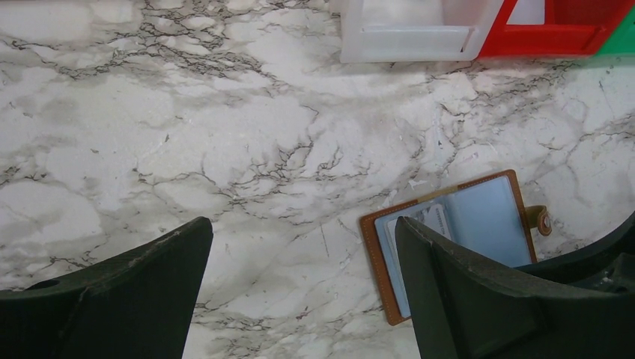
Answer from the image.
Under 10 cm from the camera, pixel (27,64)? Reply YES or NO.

NO

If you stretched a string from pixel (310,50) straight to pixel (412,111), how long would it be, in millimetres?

The direct distance between pixel (310,50) and pixel (412,111) works out to 107 mm.

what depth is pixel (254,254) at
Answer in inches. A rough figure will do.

The range from the camera to pixel (254,254) is 11 in.

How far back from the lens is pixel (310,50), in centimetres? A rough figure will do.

The z-distance from the camera to pixel (310,50) is 28 cm.

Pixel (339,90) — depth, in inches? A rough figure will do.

Pixel (339,90) lies at roughly 11 in from the camera.

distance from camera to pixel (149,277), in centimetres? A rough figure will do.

Seen from the camera, pixel (149,277) lies at a depth of 9 cm.

